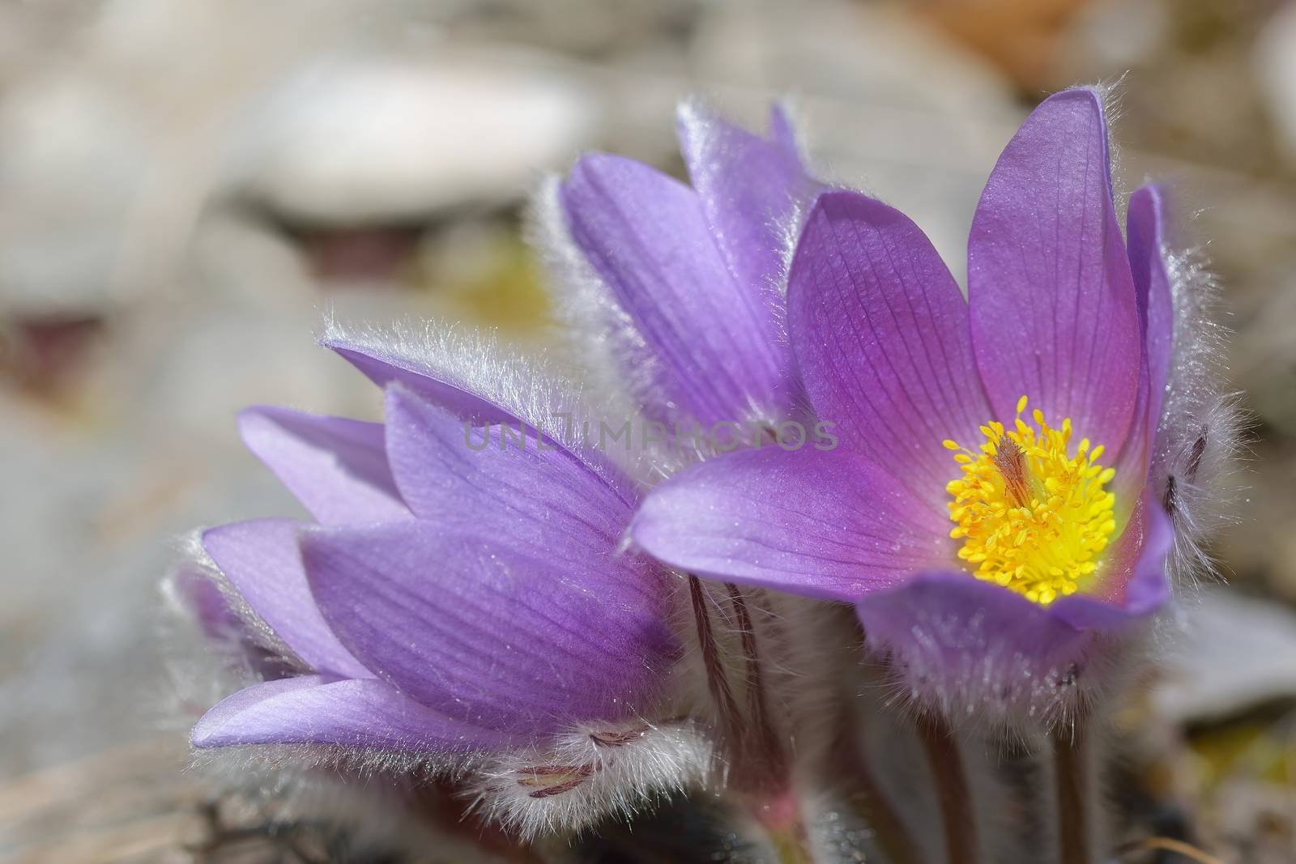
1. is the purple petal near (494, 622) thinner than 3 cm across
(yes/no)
yes
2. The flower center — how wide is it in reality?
Around 1.5 cm across.
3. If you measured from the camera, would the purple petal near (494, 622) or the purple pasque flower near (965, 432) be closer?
Closer: the purple petal
